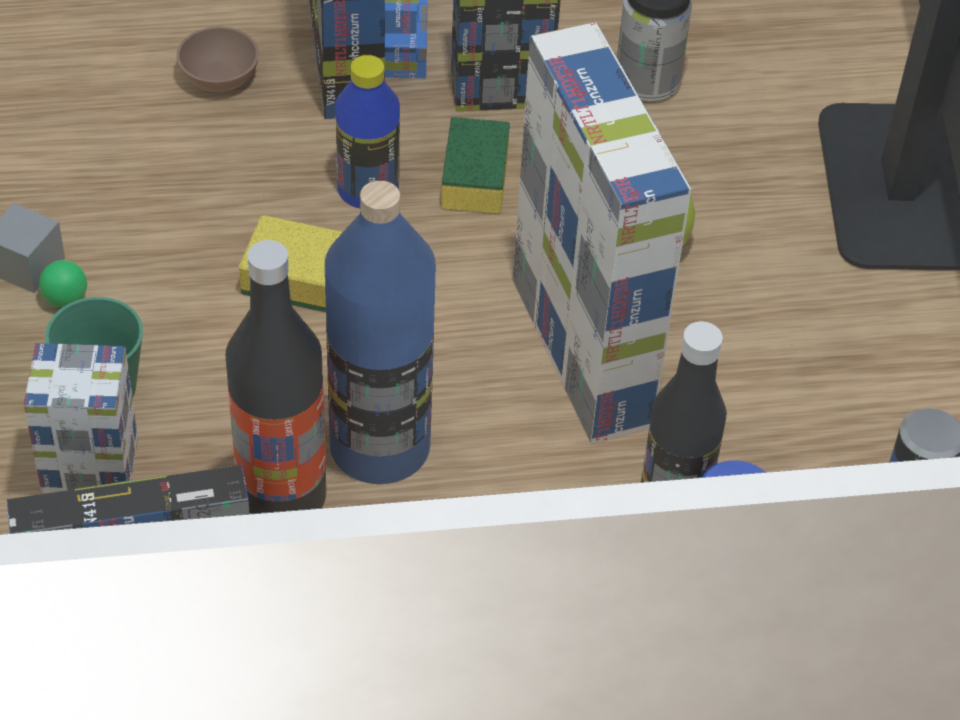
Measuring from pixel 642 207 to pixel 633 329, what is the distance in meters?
0.148

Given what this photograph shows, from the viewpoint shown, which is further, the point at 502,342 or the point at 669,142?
the point at 669,142

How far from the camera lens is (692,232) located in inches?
80.30

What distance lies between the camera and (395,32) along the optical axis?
2144 mm

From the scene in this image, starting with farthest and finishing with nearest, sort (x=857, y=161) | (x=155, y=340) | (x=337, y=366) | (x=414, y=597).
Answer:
(x=857, y=161)
(x=155, y=340)
(x=337, y=366)
(x=414, y=597)

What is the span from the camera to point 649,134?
1689mm

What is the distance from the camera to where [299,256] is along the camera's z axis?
1949mm

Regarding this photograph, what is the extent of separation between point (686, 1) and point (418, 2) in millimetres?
284

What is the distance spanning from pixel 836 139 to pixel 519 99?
316 millimetres

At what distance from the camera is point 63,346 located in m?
1.759

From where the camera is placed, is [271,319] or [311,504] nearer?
[271,319]

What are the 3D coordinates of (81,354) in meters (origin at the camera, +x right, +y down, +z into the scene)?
(-0.327, -0.005, 1.754)

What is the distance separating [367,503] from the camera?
1823 millimetres

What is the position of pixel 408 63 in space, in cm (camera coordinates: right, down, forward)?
(-7.2, -29.8, 214.6)

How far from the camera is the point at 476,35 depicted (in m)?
2.057

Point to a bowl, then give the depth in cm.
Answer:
[218, 58], 216.3 cm

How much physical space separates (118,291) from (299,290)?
0.170 meters

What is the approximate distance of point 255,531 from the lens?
1.134 metres
